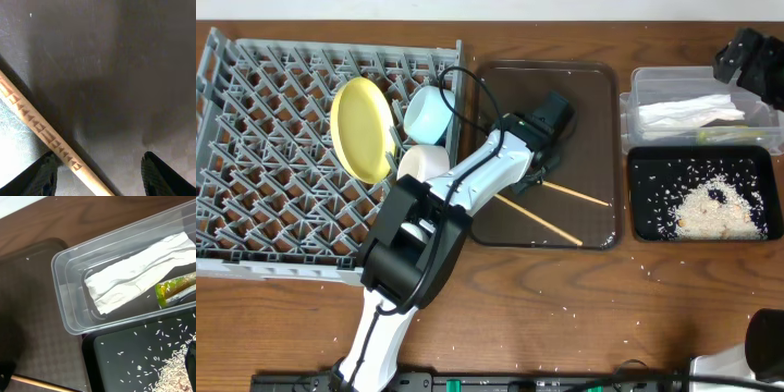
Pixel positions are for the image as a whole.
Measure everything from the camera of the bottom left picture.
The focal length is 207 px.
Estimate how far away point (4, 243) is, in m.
0.505
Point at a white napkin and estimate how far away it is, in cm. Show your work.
Position in the image: (141, 270)
Opposite edges: (92, 298), (194, 244)
Size in pixels = √((194 - 92)² + (298 - 244)²) = 115 px
True size ≈ 19.7 cm
Distance = focal length · true size / size in pixels = 207 · 19.7 / 115 = 35.5 cm
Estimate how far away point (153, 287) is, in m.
0.360
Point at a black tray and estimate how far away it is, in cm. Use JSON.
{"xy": [121, 354], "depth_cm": 36.9}
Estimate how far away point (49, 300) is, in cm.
43.5
